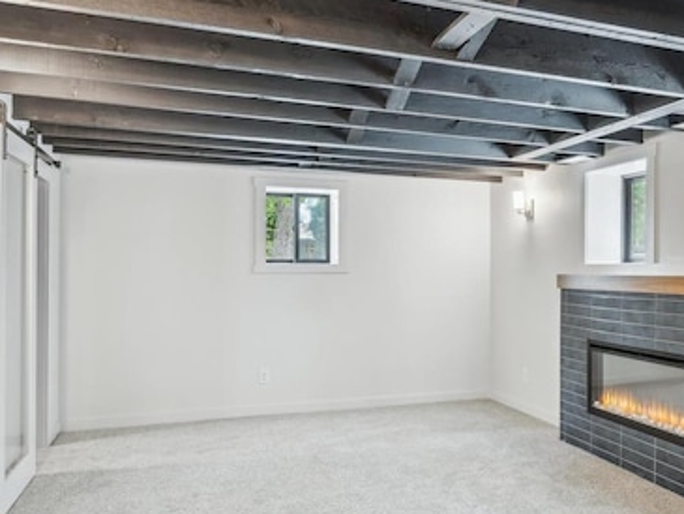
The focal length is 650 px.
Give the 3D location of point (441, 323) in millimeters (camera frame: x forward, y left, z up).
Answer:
(6444, -1007, -670)

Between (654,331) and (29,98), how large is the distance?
3980 millimetres

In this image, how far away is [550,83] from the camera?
3.32 metres

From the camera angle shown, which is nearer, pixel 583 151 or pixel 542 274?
pixel 583 151

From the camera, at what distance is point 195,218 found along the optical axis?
5.87 meters

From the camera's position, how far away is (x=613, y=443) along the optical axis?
4.14m

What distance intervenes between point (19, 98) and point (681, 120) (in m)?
3.86

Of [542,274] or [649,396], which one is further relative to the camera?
[542,274]

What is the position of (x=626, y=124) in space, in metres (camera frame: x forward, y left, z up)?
(3.61, -1.65, 0.77)

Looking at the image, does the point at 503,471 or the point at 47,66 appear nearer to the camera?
the point at 47,66

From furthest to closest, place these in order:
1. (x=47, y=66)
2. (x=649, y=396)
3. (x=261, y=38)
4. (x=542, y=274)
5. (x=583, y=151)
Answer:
(x=542, y=274) → (x=583, y=151) → (x=649, y=396) → (x=47, y=66) → (x=261, y=38)

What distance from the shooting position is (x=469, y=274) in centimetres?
651

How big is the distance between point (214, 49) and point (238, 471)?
8.89ft

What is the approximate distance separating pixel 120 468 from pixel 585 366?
3.27 metres

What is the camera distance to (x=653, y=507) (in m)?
3.36

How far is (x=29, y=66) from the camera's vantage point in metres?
3.15

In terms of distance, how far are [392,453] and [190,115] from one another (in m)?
2.64

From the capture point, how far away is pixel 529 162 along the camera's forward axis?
509cm

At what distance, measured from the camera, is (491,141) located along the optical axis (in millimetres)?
4557

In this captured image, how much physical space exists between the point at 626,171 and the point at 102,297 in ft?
14.3

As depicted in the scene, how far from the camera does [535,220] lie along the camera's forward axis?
5.66 metres

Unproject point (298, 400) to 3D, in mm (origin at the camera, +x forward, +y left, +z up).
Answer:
(6095, 378, -1329)

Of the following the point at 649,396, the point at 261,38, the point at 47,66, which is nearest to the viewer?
the point at 261,38
